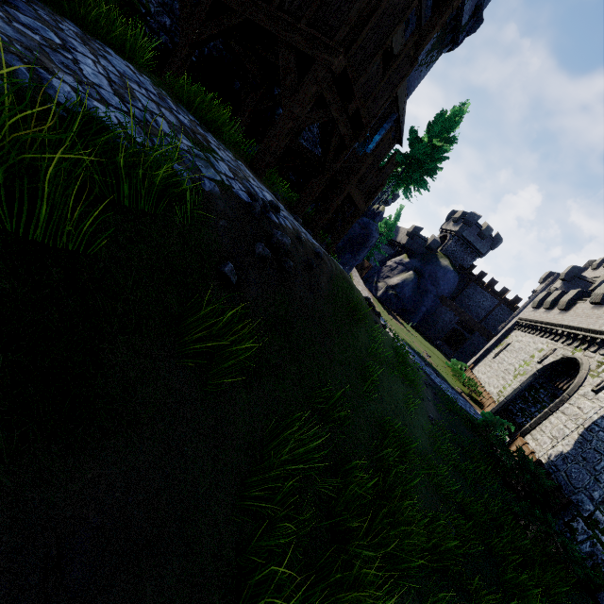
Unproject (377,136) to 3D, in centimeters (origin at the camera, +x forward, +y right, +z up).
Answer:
(2544, 632, 1395)

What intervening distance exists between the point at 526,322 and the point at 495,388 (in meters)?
8.93

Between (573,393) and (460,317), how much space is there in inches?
1019

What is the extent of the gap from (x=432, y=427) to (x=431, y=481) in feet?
12.9

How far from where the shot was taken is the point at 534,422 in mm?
16703

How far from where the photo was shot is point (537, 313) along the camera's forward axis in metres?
28.1

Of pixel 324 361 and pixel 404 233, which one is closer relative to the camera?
pixel 324 361

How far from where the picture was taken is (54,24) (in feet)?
10.5

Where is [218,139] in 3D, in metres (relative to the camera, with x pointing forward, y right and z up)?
(5.41, -1.50, 2.91)

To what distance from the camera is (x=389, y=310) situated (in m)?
39.0

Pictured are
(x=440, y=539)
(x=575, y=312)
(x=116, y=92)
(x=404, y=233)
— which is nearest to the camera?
(x=116, y=92)

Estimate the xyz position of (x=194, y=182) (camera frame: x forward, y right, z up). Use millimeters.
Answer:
(3273, -1161, 1294)

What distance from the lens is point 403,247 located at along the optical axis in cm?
4600

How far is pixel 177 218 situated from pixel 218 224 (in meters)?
0.75

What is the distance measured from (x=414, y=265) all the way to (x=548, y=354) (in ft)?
76.1

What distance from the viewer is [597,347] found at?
17250mm

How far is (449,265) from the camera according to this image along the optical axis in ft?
139

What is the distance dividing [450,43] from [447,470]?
38954mm

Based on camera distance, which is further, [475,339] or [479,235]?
[479,235]

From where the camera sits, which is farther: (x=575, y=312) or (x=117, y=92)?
(x=575, y=312)

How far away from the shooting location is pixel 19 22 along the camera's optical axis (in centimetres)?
263

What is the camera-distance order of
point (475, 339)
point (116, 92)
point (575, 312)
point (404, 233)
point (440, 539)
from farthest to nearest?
point (404, 233)
point (475, 339)
point (575, 312)
point (440, 539)
point (116, 92)

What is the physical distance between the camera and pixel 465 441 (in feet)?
42.3
